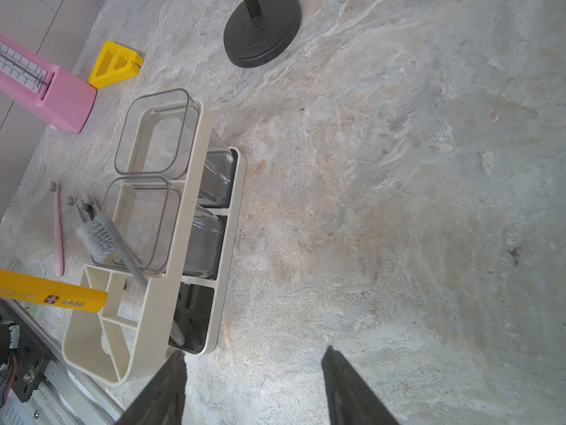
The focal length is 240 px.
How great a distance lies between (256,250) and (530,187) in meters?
0.240

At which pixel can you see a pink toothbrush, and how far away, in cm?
[58,236], 37.8 cm

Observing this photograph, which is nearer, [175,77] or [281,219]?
[281,219]

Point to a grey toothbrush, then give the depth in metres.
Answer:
(117,242), 0.154 metres

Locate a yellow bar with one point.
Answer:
[14,286]

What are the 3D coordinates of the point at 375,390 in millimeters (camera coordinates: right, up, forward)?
(76, -138, 201)

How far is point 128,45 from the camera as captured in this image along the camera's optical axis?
1.583ft

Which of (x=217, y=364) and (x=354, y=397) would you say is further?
(x=217, y=364)

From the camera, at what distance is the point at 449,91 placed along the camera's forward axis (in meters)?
0.259

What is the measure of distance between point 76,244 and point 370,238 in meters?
0.450

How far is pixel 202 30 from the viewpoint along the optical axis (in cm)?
41.3

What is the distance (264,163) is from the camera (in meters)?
0.298

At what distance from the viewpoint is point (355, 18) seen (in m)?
0.321

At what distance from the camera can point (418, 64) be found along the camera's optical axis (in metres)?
0.278

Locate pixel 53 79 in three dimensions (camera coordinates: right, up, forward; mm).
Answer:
(-411, 223, 391)

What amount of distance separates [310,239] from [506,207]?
0.159 metres

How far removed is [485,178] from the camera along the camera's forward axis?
8.97 inches

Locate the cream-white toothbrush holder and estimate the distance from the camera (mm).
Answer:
(183,205), 193 mm

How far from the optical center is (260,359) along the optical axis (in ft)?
0.759

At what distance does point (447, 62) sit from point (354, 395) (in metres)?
0.309

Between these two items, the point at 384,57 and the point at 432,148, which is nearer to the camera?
the point at 432,148
